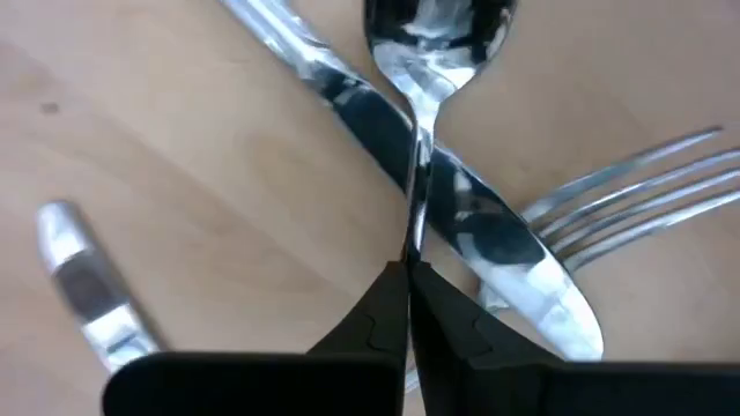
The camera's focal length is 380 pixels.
Looking at this photo, what's the depth of the spot at pixel [363, 327]? Roughly 66mm
how far away is the fork @ [657, 201] from the knife @ [464, 220] Roughly 57mm
Estimate how far from the lens the fork @ [657, 201] is. Roughly 107mm
Estimate depth: the spoon @ [437, 28]. Roughly 91mm
Does the knife @ [464, 220] fall at a range of less than 50mm from the camera? (yes/no) No
Is it the case that the spot at pixel [584, 89] lies farther from the camera than the spot at pixel [86, 324]? (yes/no) No
For this image, determine the depth of the spot at pixel [370, 124]. Roughly 100mm
